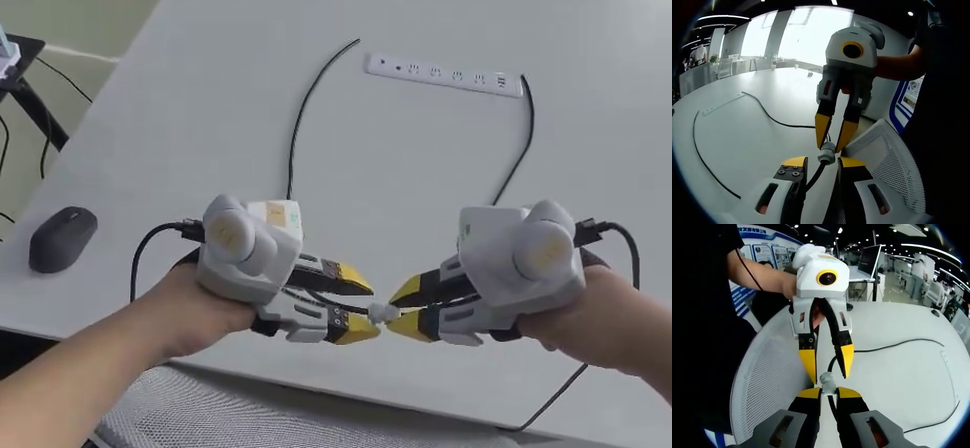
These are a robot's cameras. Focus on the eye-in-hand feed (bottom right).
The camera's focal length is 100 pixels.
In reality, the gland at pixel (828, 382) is 17 mm wide.
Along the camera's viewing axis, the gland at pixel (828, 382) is 116 mm out.
